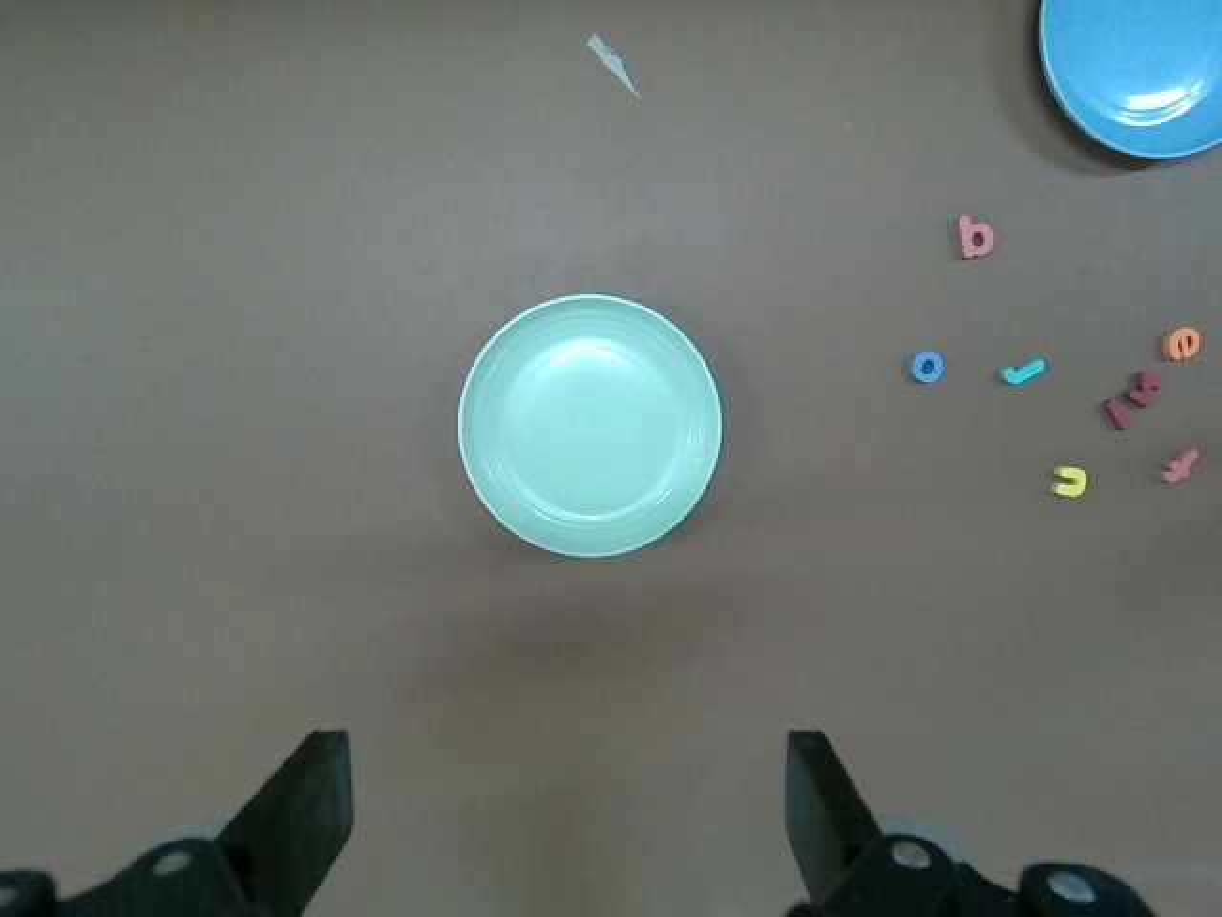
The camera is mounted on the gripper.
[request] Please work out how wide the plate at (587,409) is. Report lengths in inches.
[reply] 7.7 in
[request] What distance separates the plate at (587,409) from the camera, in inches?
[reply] 22.6 in
